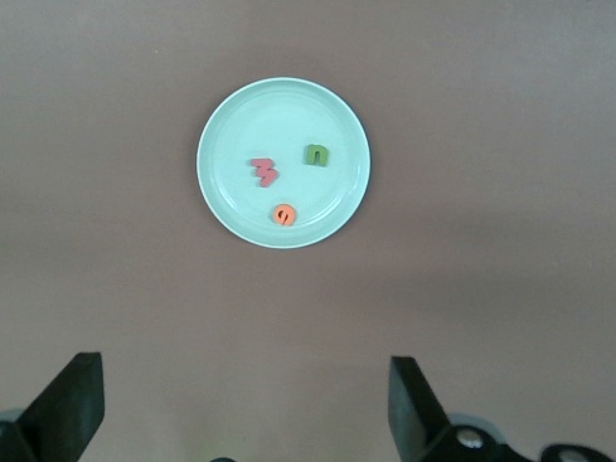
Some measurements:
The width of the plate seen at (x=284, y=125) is 8 inches.
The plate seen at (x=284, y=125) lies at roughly 22 inches from the camera.
